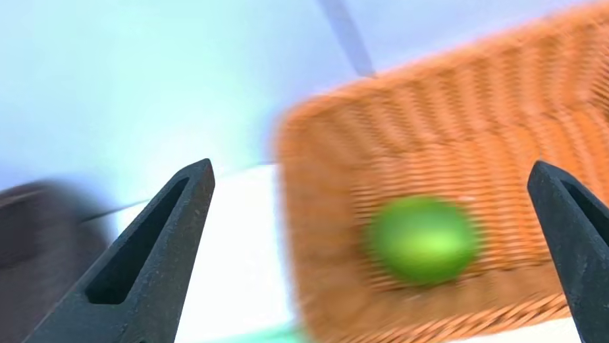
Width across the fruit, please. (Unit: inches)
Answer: 3.4 inches
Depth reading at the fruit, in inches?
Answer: 11.9 inches
